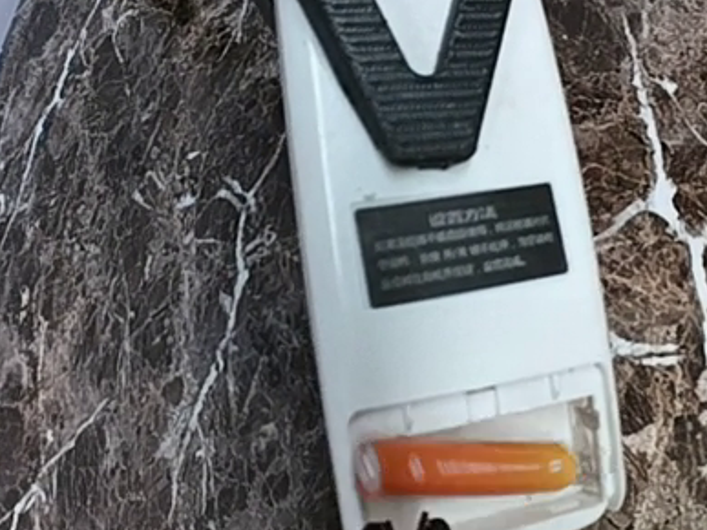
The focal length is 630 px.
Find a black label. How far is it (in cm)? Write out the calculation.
Location: (437, 247)
Edge pixels: (454, 197), (469, 291)
Size in the image = sqrt((469 - 454)^2 + (291 - 197)^2) = 95 px
Actual size: about 1.6 cm
Distance = focal length * actual size / size in the image = 630 * 1.6 / 95 = 10.6 cm
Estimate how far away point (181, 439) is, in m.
0.313
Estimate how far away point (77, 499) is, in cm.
32.8
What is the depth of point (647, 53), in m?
0.285
